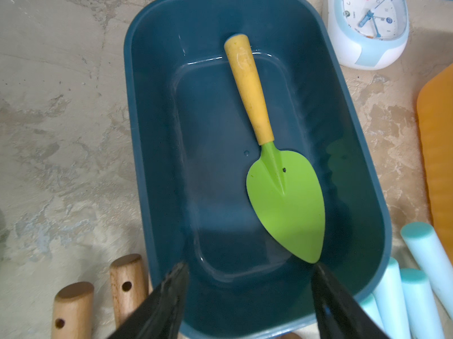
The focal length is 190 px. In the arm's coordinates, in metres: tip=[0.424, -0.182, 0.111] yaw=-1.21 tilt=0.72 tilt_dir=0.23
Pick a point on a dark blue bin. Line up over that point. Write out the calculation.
Dark blue bin: pixel (196, 149)
Where the gripper would land: (243, 245)
Gap right in the picture ≈ -0.049 m
Gap up in the picture ≈ 0.088 m
Picture right, in the arm's axes = (cos(yaw), sin(yaw)) = (cos(-1.21), sin(-1.21)) = (0.353, -0.936)
Picture up, in the arm's axes = (-sin(yaw), cos(yaw)) = (0.936, 0.353)
Move = gap right × picture right + gap up × picture up = -0.049 × (0.353, -0.936) + 0.088 × (0.936, 0.353) = (0.065, 0.077) m
New position = tip + move = (0.424, -0.182) + (0.065, 0.077) = (0.489, -0.105) m
Length of the move = √(0.065² + 0.077²) = 0.101 m
Lined up before the move (within 0.02 m)? 0.101 ≥ 0.02, so no
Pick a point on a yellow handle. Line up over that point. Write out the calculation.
Yellow handle: pixel (237, 44)
Where the gripper would land: (243, 245)
Gap right in the picture ≈ -0.010 m
Gap up in the picture ≈ 0.169 m
Picture right, in the arm's axes = (cos(yaw), sin(yaw)) = (cos(-1.21), sin(-1.21)) = (0.353, -0.936)
Picture up, in the arm's axes = (-sin(yaw), cos(yaw)) = (0.936, 0.353)
Move = gap right × picture right + gap up × picture up = -0.010 × (0.353, -0.936) + 0.169 × (0.936, 0.353) = (0.155, 0.069) m
New position = tip + move = (0.424, -0.182) + (0.155, 0.069) = (0.579, -0.113) m
Length of the move = √(0.155² + 0.069²) = 0.170 m
Lined up before the move (within 0.02 m)? 0.170 ≥ 0.02, so no
